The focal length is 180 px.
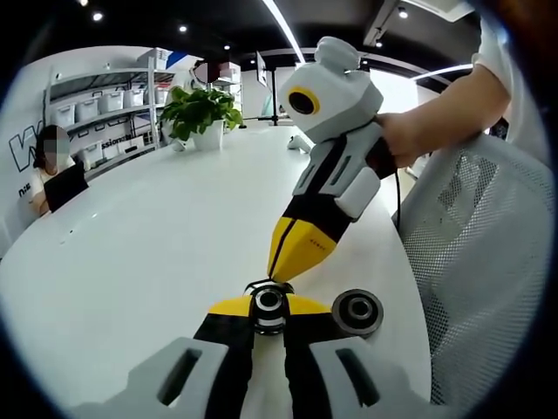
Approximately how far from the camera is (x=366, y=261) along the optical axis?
176 mm

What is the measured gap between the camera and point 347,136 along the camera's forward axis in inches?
5.11

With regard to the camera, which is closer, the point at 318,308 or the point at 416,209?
the point at 318,308

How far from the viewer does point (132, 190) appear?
0.376 m

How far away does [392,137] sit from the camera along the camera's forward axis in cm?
12.6

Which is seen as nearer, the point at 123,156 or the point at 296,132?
the point at 296,132

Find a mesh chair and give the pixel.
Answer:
(488, 253)

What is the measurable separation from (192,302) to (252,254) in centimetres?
8.1

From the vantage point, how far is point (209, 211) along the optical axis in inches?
10.72

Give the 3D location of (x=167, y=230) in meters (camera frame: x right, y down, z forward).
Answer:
(-0.152, 0.024, 0.229)

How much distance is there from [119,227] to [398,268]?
0.411 m

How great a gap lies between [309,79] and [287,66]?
6168mm

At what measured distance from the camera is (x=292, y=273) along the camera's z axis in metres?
0.120

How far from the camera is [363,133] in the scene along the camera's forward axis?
0.377ft

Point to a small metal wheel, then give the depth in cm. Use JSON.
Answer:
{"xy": [268, 307], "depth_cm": 11.6}

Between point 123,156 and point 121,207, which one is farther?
point 123,156

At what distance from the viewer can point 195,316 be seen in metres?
0.124

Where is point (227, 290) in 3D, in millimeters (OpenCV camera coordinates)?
(-43, 69, 151)

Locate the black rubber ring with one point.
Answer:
[260,285]

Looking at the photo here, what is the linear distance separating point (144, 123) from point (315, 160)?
121.88 inches
